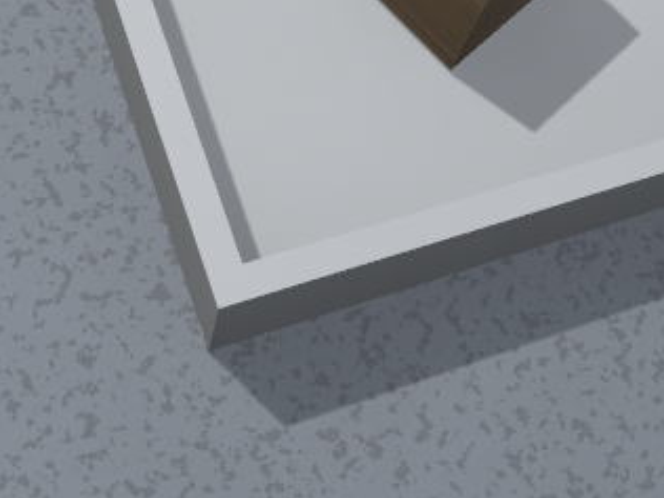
Prompt: what depth is the tray near <618, 51> at
Response: Roughly 10.0in.

Prompt: Checking: how far is point <104, 15> from my camera right now?
Response: 9.2in.

Prompt: Tell me the distance from the viewpoint to point <356, 375>.
Response: Somewhere near 9.0in.

